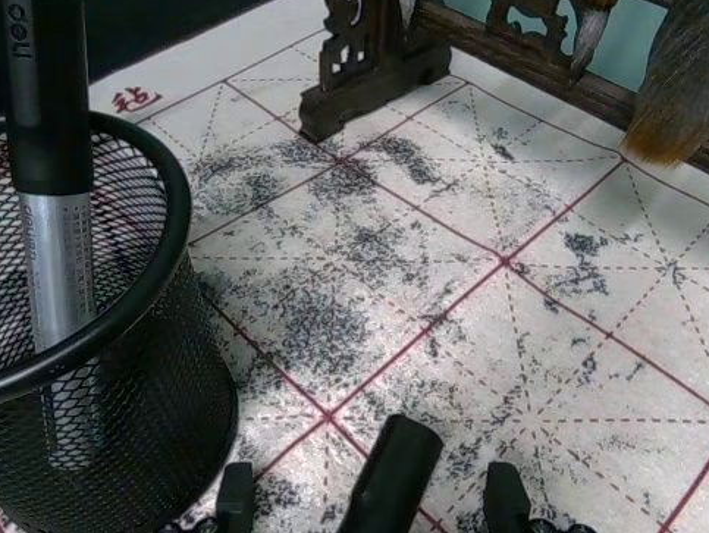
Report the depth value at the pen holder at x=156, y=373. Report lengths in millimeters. Around 133 millimeters
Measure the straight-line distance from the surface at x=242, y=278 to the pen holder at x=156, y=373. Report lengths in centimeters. Around 10.4 centimeters
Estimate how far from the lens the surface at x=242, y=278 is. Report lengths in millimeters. Around 235 millimeters
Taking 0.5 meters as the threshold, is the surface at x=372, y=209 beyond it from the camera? Nope
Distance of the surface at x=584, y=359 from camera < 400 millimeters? Yep
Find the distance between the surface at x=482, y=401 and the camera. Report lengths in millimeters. Around 200 millimeters
